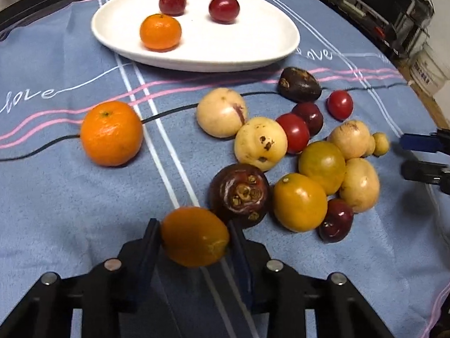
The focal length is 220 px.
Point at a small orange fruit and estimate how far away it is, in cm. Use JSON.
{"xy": [194, 236], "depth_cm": 10.4}
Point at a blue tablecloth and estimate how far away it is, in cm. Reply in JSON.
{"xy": [14, 226], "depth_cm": 12.0}
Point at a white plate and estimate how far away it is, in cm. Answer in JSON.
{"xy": [264, 45], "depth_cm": 22.8}
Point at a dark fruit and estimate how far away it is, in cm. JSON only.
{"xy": [240, 195], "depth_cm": 13.2}
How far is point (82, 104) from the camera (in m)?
0.17
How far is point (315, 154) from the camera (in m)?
0.14
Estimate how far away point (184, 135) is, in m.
0.17
